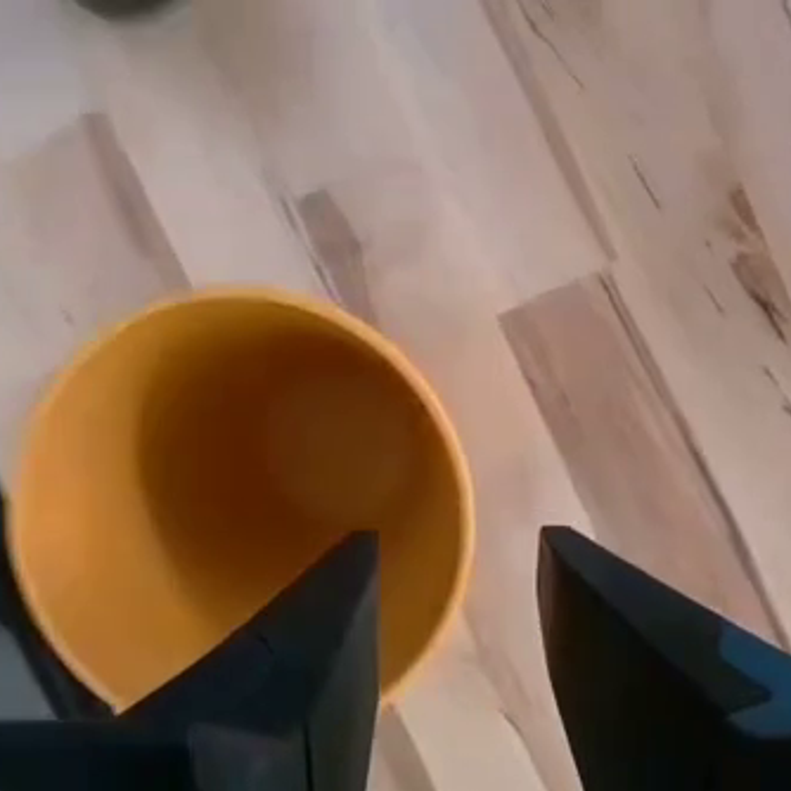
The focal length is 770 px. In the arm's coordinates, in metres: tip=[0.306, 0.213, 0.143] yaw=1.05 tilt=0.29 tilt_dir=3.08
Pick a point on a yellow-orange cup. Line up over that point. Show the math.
Yellow-orange cup: at (238, 484)
Spot straight below the gripper: (476, 512)
Offset right in the image: about -0.079 m
Offset up in the image: about -0.014 m, after correcting for the viewing angle (in raw pixels, the point is above the landing spot)
Image right, in the arm's axes = (cos(yaw), sin(yaw)) = (cos(1.05), sin(1.05)) = (0.498, 0.867)
Image up, in the arm's axes = (-sin(yaw), cos(yaw)) = (-0.867, 0.498)
Move = offset right * image right + offset up * image up = -0.079 * (0.498, 0.867) + (-0.014) * (-0.867, 0.498) = (-0.027, -0.075) m
Goal = tip + move = (0.306, 0.213) + (-0.027, -0.075) = (0.279, 0.138) m
Distance to move = sqrt((-0.027)^2 + (-0.075)^2) = 0.080 m
Lined up already (within 0.02 m)? 0.080 >= 0.02, so no
